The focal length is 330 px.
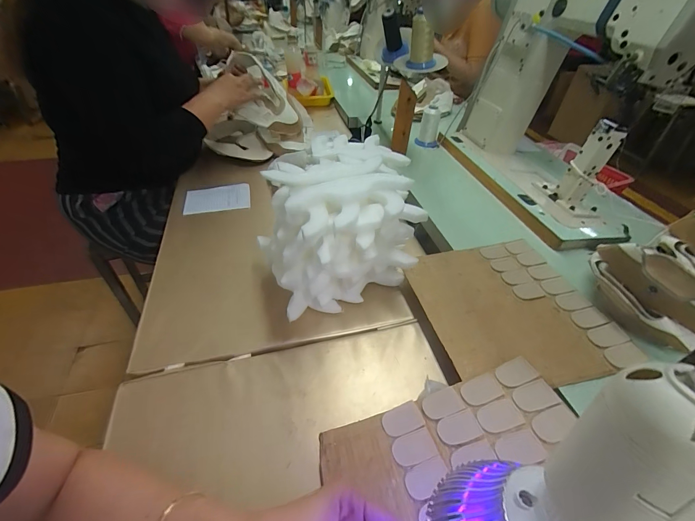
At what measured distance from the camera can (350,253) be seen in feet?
1.715

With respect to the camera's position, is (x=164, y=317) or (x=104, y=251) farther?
(x=104, y=251)

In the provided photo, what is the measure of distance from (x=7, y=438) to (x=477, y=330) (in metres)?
0.513

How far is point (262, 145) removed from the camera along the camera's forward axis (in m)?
0.952

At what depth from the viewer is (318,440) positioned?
40.4 centimetres

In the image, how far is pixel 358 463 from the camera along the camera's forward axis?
1.222 feet

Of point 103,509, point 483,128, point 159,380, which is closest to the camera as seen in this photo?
point 103,509

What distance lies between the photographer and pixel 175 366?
1.538ft

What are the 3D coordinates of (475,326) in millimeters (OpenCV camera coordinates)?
(196, 101, 505)

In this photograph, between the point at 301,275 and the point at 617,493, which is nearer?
the point at 617,493

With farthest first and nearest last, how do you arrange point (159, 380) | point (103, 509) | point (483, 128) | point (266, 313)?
point (483, 128)
point (266, 313)
point (159, 380)
point (103, 509)

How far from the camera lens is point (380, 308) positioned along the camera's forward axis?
56.5 cm

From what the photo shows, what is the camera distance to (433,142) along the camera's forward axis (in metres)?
0.967

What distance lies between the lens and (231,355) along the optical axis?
49.3 centimetres

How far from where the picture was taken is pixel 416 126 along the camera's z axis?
41.76 inches

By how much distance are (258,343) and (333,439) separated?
0.609ft

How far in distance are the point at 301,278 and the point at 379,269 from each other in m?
0.129

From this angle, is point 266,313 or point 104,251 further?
point 104,251

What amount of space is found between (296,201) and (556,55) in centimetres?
73.4

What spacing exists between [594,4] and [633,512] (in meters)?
0.884

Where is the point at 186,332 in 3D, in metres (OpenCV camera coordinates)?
(-0.264, 0.117, 0.540)

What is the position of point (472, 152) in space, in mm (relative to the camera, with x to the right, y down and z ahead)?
(339, -294, 898)

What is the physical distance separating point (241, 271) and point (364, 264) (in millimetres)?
262
